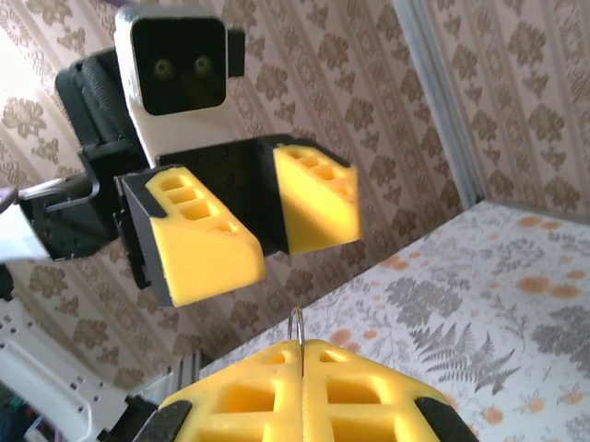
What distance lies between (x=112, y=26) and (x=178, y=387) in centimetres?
67.7

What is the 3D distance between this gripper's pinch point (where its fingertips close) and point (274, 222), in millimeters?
111

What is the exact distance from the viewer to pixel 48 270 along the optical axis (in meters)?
0.681

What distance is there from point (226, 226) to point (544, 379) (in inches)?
17.29

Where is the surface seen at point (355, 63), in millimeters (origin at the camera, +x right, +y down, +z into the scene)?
(119, -324, 742)

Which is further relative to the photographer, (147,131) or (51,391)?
(51,391)

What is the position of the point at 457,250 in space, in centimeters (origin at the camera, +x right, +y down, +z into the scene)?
(30.4, 5.6, 68.1)

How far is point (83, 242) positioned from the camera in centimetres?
25.9

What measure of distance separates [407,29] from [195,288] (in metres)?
0.793

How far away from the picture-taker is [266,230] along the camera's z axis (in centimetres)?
20.5

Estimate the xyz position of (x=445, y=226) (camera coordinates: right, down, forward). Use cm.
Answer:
(32.0, 1.2, 77.5)

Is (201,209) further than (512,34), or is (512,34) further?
(512,34)

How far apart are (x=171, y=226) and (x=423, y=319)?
526 mm

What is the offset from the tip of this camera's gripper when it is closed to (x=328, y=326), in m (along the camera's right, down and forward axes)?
(0.055, 0.157, 0.563)

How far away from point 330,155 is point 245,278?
0.272ft

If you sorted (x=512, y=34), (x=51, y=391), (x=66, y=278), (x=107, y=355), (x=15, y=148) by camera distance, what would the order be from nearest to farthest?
1. (x=51, y=391)
2. (x=512, y=34)
3. (x=15, y=148)
4. (x=66, y=278)
5. (x=107, y=355)

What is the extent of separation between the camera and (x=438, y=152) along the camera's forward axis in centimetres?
83.2

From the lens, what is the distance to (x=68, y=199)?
0.255 metres

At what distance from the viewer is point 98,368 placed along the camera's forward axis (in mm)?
745

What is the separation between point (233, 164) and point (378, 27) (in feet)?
2.269

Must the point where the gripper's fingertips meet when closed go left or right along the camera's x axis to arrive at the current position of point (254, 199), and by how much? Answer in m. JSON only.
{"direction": "left", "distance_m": 0.025}

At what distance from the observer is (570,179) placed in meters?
0.617

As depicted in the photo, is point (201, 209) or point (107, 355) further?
point (107, 355)

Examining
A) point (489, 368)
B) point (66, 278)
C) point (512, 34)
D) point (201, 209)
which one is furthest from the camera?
point (66, 278)

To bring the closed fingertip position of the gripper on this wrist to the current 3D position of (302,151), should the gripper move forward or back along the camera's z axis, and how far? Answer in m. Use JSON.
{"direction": "forward", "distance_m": 0.086}

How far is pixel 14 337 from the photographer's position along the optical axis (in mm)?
378

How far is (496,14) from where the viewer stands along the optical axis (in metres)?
0.584
